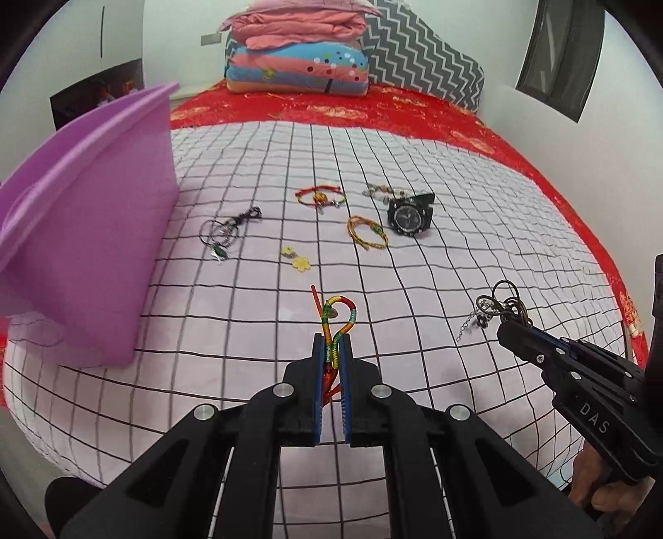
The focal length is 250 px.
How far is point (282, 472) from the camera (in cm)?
15.5
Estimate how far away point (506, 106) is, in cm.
127.7
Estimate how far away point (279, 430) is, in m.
0.065
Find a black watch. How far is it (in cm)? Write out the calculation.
Location: (408, 216)
Opposite edges: (409, 196), (415, 234)
Size in pixels = sqrt((415 - 409)^2 + (234 - 196)^2) = 38 px
Physical size: about 5.4 cm
Distance from the camera = focal length * physical size / size in pixels = 250 * 5.4 / 38 = 35.5 cm
